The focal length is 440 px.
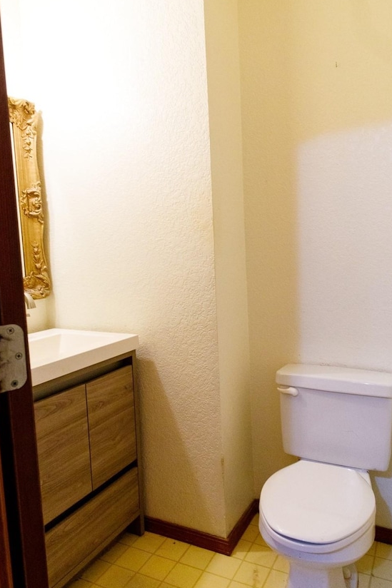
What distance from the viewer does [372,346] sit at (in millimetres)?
1732

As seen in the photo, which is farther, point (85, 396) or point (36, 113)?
point (36, 113)

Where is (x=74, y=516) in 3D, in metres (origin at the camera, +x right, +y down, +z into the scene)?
(-0.42, 0.78, 1.54)

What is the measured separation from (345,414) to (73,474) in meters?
1.00

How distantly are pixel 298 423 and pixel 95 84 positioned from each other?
63.4 inches

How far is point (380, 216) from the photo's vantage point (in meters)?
1.68

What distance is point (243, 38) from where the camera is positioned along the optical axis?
6.08 feet

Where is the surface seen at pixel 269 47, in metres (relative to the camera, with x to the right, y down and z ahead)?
(0.30, -1.01, 1.81)

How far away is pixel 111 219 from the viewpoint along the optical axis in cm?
189

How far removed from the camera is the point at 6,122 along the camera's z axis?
0.64m

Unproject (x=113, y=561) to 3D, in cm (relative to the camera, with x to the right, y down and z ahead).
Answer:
(-33, 107, 174)

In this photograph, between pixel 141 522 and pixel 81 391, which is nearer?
pixel 81 391

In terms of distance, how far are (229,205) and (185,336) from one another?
1.84 ft

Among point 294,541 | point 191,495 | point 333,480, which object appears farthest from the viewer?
point 191,495

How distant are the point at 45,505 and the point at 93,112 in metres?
1.52

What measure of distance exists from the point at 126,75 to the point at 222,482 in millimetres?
1668

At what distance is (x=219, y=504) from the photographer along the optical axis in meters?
1.76

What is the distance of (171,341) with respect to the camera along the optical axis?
70.9 inches

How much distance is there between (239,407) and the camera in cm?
190

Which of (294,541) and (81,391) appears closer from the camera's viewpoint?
(294,541)

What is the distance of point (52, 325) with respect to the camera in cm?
213

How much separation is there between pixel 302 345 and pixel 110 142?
3.86 feet

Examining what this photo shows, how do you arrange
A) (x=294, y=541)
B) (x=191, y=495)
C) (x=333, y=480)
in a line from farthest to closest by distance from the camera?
(x=191, y=495), (x=333, y=480), (x=294, y=541)
